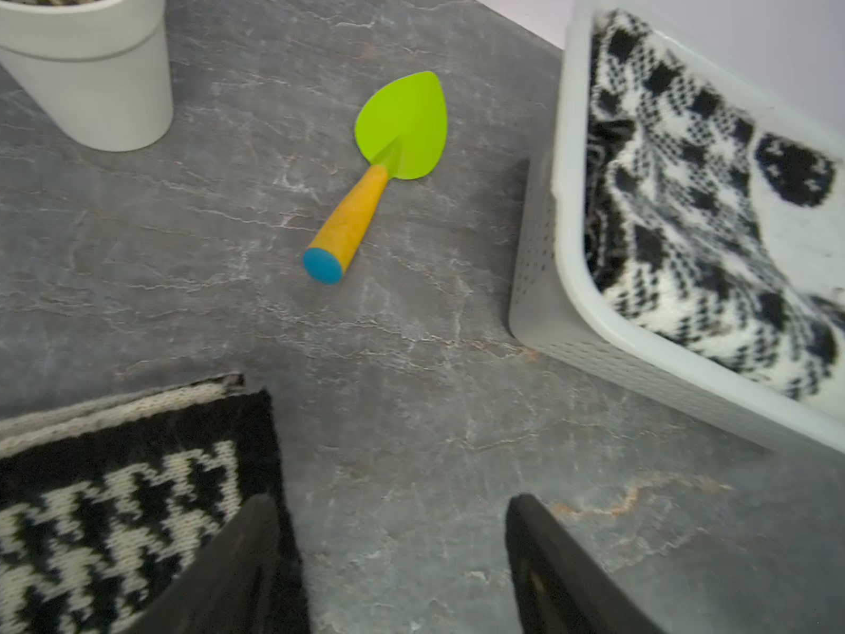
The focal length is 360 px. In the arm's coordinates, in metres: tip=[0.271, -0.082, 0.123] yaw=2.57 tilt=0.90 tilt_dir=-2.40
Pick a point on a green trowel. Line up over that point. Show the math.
Green trowel: pixel (395, 138)
Spot straight below the gripper: (320, 491)
Error right in the picture: about 0.044 m
Error up in the picture: about 0.241 m
Picture right, in the arm's axes = (cos(yaw), sin(yaw)) = (cos(2.57), sin(2.57)) = (-0.841, 0.541)
Picture up, in the arm's axes = (-sin(yaw), cos(yaw)) = (-0.541, -0.841)
Move = error right * picture right + error up * picture up = 0.044 * (-0.841, 0.541) + 0.241 * (-0.541, -0.841) = (-0.167, -0.179) m
Goal = tip + move = (0.271, -0.082) + (-0.167, -0.179) = (0.104, -0.261) m
Distance to move = sqrt((-0.167)^2 + (-0.179)^2) = 0.245 m
Already lined up (within 0.02 m)? 0.245 >= 0.02, so no
